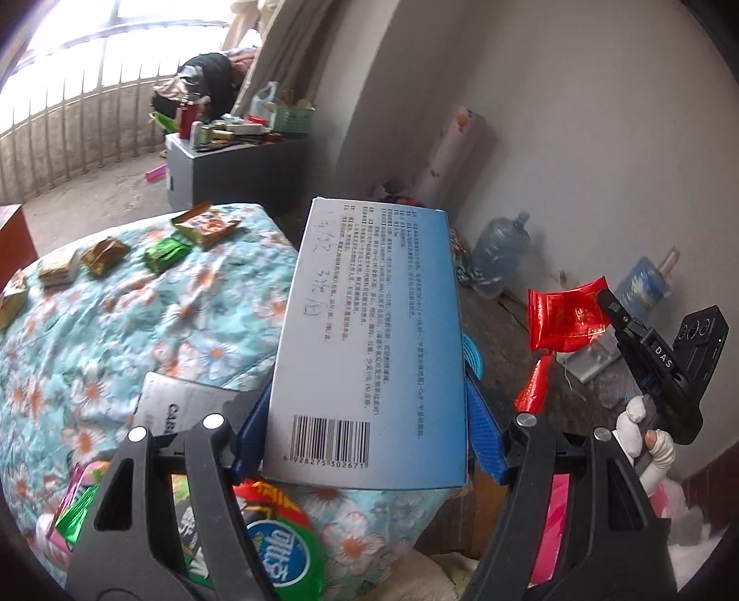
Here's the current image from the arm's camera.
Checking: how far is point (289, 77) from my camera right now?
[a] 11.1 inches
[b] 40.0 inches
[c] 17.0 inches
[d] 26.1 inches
[b] 40.0 inches
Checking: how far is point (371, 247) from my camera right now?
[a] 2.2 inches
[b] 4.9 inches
[b] 4.9 inches
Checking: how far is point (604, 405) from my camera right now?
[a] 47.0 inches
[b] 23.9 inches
[a] 47.0 inches
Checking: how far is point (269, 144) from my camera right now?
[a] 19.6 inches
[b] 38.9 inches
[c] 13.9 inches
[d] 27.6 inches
[b] 38.9 inches
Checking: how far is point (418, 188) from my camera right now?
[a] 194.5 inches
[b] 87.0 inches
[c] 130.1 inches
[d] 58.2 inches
[d] 58.2 inches
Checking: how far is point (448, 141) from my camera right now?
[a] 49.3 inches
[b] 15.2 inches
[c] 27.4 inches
[a] 49.3 inches
